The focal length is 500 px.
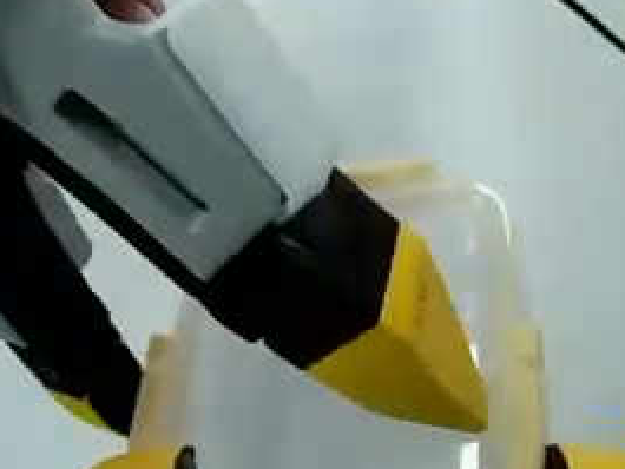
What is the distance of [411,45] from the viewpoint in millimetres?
308

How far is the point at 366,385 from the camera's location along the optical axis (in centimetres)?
9.1

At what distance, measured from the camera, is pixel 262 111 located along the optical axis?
0.07m

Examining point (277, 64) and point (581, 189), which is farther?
point (581, 189)

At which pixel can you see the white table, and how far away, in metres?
(498, 53), 0.276 metres

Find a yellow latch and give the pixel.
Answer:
[522,359]

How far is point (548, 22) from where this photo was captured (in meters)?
0.28

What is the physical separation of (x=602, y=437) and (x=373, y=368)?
125 mm

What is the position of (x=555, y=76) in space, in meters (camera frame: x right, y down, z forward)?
(0.136, -0.090, 0.250)

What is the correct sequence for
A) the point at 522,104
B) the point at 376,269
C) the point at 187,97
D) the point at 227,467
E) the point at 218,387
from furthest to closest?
the point at 522,104 → the point at 218,387 → the point at 227,467 → the point at 376,269 → the point at 187,97

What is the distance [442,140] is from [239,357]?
151 millimetres

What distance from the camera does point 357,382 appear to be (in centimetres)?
9.0

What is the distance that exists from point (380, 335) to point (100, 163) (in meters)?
0.05

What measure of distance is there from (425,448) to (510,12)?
27.5 centimetres

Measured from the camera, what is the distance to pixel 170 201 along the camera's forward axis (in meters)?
0.07

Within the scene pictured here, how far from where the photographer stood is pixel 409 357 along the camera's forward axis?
0.09 metres

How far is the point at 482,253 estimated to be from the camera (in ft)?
0.69

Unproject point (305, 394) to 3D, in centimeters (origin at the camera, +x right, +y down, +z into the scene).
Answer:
(-0.4, 6.8, 20.7)

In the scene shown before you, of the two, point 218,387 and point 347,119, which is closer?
point 218,387
